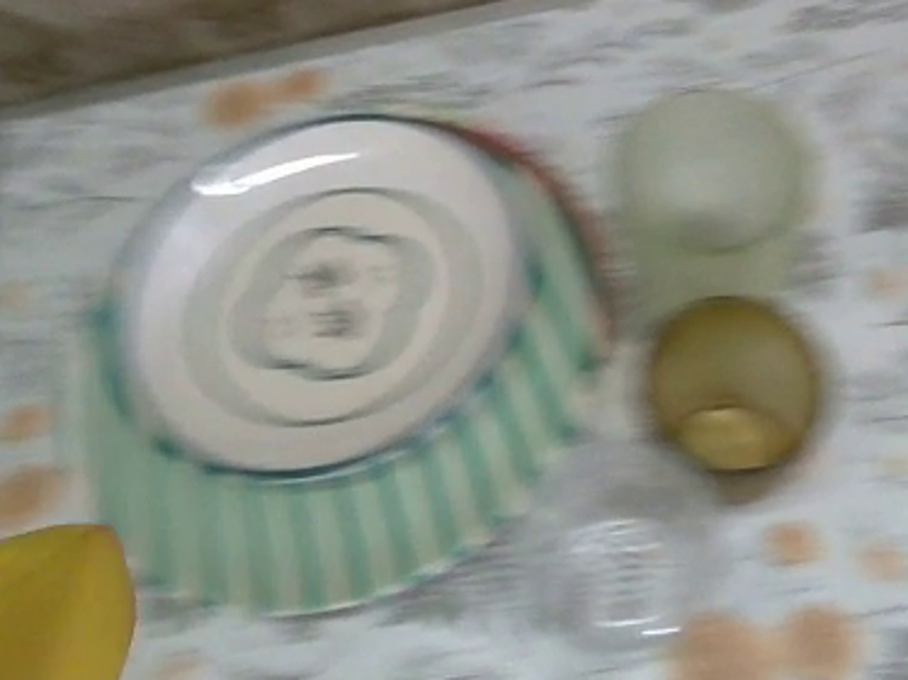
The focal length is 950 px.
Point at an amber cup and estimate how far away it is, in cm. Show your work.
Pixel: (736, 387)
Edges: (647, 386), (821, 386)
Size in pixels = 821 - 647 = 174 px
True size ≈ 6.5 cm
Depth = focal length * true size / size in pixels = 950 * 6.5 / 174 = 35.5 cm
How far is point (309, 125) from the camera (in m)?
0.502
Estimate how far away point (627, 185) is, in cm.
36.8
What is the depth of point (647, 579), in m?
0.395
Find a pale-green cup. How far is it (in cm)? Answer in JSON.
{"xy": [710, 176], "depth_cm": 37.0}
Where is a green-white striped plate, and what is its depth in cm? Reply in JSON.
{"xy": [501, 482], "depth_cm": 40.2}
